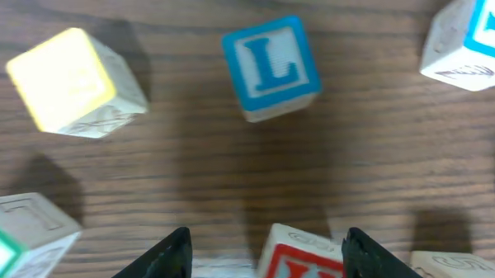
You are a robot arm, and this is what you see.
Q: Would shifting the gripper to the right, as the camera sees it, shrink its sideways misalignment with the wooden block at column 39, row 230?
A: No
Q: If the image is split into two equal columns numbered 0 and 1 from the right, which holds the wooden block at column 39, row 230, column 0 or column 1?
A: Column 1
